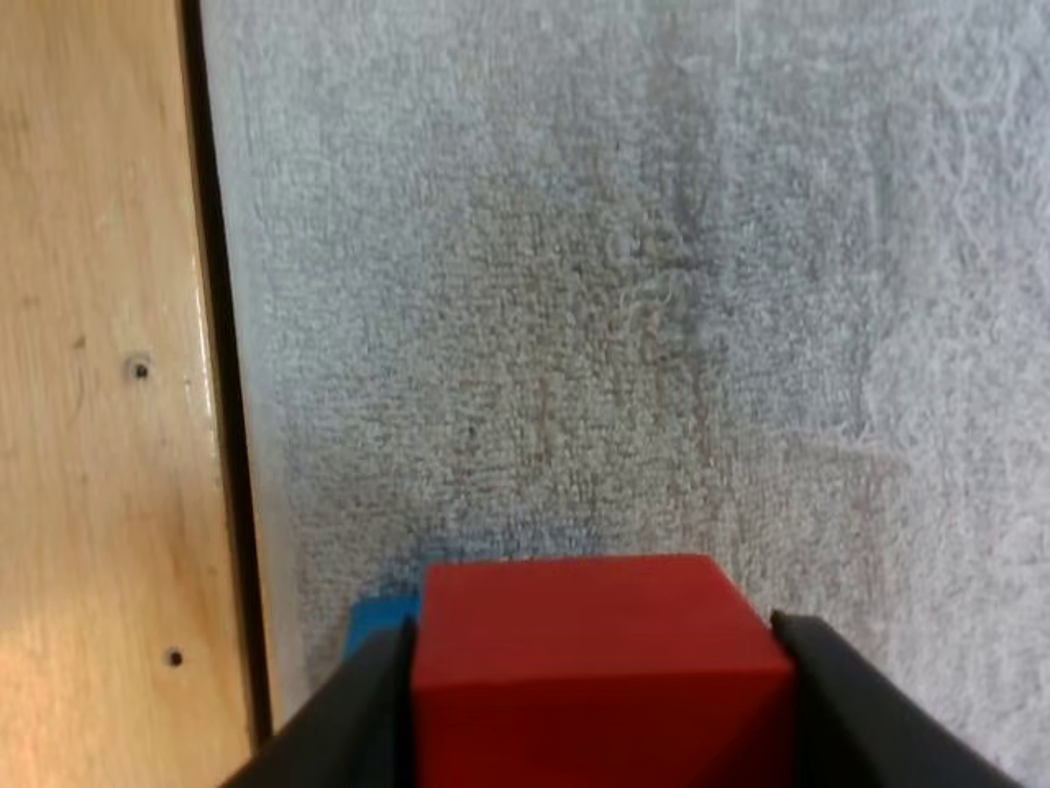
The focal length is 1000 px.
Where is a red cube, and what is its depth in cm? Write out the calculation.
Position in the image: (588, 672)
Endpoints: (414, 671), (793, 671)
Size in pixels = 793 − 414 = 379 px
Real size ≈ 3.5 cm
Distance = focal length × real size / size in pixels = 1000 × 3.5 / 379 = 9.2 cm
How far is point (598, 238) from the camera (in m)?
0.228
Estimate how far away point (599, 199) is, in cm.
22.7
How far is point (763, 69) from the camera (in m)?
0.227
